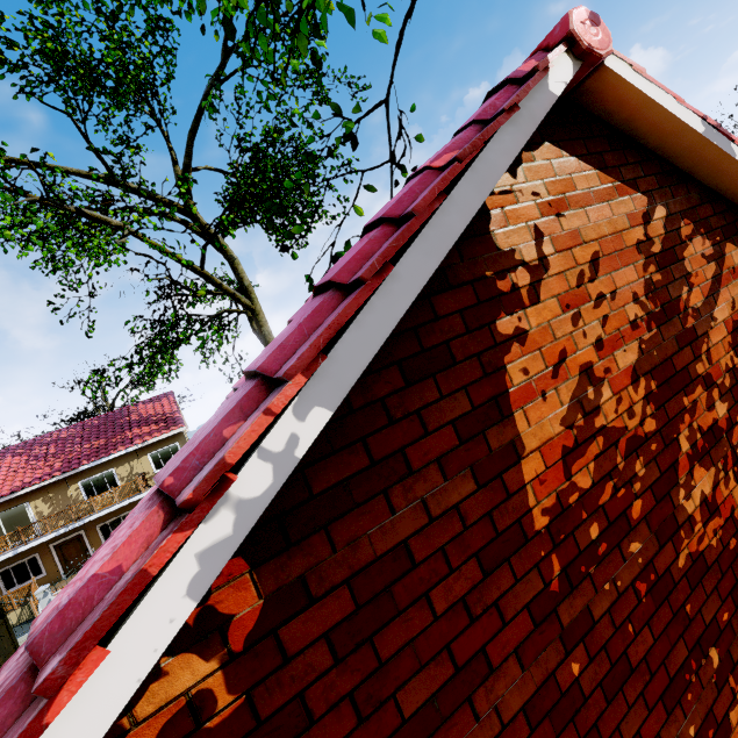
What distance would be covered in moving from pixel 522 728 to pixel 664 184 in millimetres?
3964

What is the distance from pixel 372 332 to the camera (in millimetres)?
1424

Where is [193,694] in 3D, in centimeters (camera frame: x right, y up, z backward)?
(-59, -110, -125)

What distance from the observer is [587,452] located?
2.24 m

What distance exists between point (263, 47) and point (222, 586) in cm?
563

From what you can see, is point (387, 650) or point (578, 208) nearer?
point (387, 650)

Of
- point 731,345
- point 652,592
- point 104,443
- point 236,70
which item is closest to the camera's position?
point 652,592

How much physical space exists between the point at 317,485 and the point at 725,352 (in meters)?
3.62

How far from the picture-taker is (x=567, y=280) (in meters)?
2.42

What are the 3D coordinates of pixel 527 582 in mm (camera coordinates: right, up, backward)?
(805, -1091, -1898)

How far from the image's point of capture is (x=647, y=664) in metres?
2.16

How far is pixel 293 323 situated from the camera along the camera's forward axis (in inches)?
60.2

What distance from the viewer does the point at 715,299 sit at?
320cm

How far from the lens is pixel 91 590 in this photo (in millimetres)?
1050

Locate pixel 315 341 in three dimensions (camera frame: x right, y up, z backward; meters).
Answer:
(-0.19, 0.10, -1.32)

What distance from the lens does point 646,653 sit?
7.12ft

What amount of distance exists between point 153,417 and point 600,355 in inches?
1200

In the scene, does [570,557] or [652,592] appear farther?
[652,592]

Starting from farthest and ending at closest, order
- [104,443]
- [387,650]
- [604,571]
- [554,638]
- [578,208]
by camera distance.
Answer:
[104,443] > [578,208] > [604,571] > [554,638] > [387,650]

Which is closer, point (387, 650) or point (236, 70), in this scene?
point (387, 650)

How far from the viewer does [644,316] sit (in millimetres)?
2716

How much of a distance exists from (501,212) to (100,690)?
105 inches

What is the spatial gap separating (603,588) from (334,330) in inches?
84.7
